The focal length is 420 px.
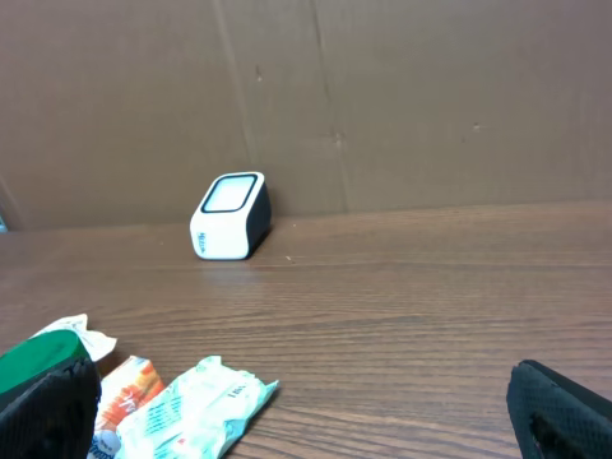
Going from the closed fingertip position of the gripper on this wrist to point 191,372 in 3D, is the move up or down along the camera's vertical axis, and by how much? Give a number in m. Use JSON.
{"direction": "down", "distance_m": 0.086}

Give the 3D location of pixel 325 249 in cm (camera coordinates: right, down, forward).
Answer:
(2.7, 2.7, 56.3)

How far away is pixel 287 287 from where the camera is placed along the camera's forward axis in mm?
492

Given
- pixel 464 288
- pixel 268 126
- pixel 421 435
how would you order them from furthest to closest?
pixel 268 126 → pixel 464 288 → pixel 421 435

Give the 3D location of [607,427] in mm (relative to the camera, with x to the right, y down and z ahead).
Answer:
(47, 31, 63)

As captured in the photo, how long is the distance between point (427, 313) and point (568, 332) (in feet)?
0.387

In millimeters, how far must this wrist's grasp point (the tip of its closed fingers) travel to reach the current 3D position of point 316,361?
288

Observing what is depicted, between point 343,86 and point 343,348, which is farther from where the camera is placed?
point 343,86

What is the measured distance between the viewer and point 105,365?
423 mm

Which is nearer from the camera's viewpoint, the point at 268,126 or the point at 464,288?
the point at 464,288

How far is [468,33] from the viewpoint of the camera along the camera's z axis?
0.506 meters

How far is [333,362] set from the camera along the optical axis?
364 millimetres

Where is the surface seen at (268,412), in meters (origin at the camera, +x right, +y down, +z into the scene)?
(-0.030, 0.145, 0.328)

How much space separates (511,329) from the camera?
14.09 inches

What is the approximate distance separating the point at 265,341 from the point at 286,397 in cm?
7.9

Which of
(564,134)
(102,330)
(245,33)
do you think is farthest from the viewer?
(245,33)

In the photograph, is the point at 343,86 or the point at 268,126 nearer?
the point at 343,86

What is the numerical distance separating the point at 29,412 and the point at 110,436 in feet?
0.847

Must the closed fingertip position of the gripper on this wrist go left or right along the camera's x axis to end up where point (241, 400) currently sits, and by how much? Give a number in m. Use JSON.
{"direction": "left", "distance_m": 0.051}

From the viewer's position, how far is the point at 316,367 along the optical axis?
1.193ft

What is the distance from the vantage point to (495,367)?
32.4 centimetres

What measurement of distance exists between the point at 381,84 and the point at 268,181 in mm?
239

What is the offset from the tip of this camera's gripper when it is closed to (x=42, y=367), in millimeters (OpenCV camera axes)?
(-190, 65, 202)

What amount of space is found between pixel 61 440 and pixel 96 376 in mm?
15

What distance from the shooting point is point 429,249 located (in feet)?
1.676

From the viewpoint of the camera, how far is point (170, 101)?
68.0cm

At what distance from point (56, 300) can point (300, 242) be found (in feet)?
1.141
